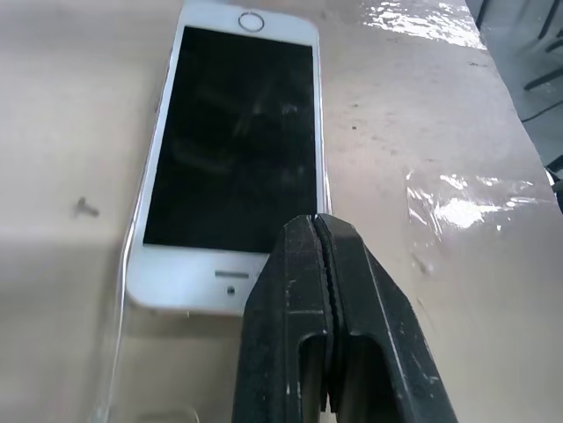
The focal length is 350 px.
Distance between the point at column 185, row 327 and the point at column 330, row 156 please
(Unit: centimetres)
7.9
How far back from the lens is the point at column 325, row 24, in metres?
0.177
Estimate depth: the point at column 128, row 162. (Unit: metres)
0.115
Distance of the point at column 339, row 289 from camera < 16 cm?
yes
